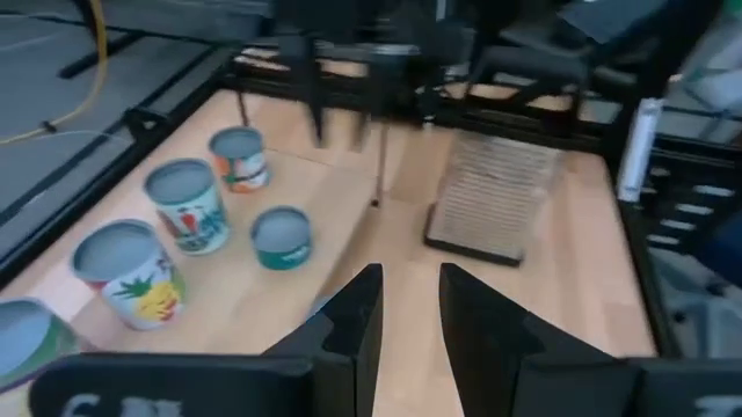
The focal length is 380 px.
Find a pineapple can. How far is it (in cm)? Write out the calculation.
Position in the image: (122, 264)
Edge pixels: (95, 232), (177, 314)
Span in pixels = √((177 - 95)² + (314 - 232)²) = 116 px
True span ≈ 10.0 cm
Distance = focal length × true span / span in pixels = 380 × 10.0 / 116 = 32.8 cm
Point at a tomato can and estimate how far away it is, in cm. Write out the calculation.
Position in the image: (235, 145)
Edge pixels: (231, 127), (251, 190)
Span in pixels = √((251 - 231)² + (190 - 127)²) = 66 px
True span ≈ 8.0 cm
Distance = focal length × true span / span in pixels = 380 × 8.0 / 66 = 46.1 cm
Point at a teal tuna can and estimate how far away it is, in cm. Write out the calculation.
Position in the image: (282, 229)
Edge pixels: (281, 206), (281, 269)
Span in pixels = 269 - 206 = 63 px
True span ≈ 7.0 cm
Distance = focal length × true span / span in pixels = 380 × 7.0 / 63 = 42.2 cm
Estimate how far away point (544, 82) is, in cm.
33.6
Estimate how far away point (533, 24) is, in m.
0.33
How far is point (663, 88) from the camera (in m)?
0.53
